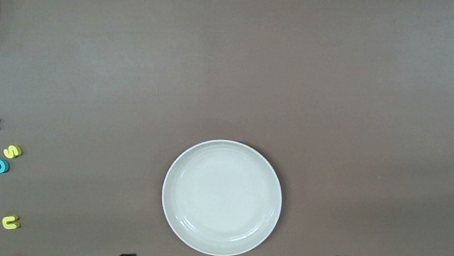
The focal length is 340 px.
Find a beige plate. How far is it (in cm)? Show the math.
Location: (222, 197)
Opposite edges: (162, 191), (282, 204)
Size in the image = √((282 - 162)² + (204 - 191)²) = 121 px
Actual size ≈ 20.0 cm
Depth = focal length × actual size / size in the image = 340 × 20.0 / 121 = 56.2 cm
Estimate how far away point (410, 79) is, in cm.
53.6
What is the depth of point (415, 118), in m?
0.544
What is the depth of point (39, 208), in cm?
59.4
